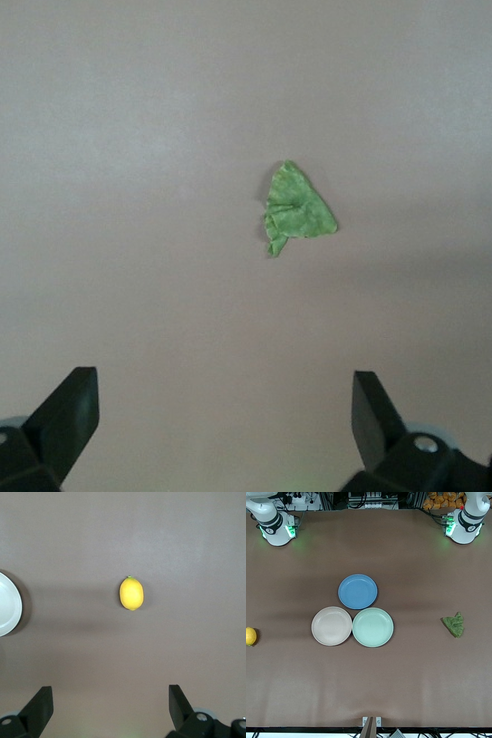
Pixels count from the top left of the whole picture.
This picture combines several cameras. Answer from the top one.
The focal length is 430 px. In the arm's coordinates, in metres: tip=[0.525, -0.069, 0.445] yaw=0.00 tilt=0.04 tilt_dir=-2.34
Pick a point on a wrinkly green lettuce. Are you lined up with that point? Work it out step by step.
Wrinkly green lettuce: pixel (295, 210)
Going straight down, the gripper lands at: (255, 235)
Gap right in the picture ≈ 0.056 m
Gap up in the picture ≈ 0.036 m
Picture right, in the arm's axes = (cos(yaw), sin(yaw)) = (cos(0.00), sin(0.00)) = (1.000, 0.000)
Picture up, in the arm's axes = (-sin(yaw), cos(yaw)) = (0.000, 1.000)
Move = gap right × picture right + gap up × picture up = 0.056 × (1.000, 0.000) + 0.036 × (0.000, 1.000) = (0.056, 0.036) m
New position = tip + move = (0.525, -0.069) + (0.056, 0.036) = (0.581, -0.033) m
Length of the move = √(0.056² + 0.036²) = 0.067 m
Lined up (within 0.02 m)? 0.067 ≥ 0.02, so no
